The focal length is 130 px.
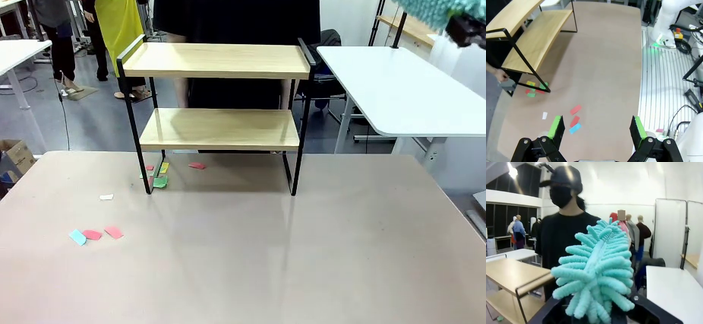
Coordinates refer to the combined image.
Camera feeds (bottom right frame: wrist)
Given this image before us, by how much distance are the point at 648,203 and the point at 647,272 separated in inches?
189.73

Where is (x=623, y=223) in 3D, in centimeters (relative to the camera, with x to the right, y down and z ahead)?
(59.0, -39.2, 256.6)

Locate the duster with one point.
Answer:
(597, 269)

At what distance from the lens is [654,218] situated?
3.320 meters

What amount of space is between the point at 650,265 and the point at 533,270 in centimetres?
208.8

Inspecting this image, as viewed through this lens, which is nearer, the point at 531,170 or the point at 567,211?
the point at 567,211

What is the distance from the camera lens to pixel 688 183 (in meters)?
4.370

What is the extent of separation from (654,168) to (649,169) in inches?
10.06

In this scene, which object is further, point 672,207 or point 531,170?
point 531,170

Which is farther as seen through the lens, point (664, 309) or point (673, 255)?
point (673, 255)

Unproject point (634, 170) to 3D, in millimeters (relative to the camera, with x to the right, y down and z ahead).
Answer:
(1813, -3356, 5215)

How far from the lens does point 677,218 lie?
311.9cm

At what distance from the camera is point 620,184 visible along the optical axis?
5.536 metres

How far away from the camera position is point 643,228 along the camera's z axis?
322.2 centimetres

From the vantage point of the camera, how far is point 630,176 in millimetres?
5329

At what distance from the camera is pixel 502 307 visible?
0.436 m

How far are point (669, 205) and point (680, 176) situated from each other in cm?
318.2

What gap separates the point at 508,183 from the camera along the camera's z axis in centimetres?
577.0
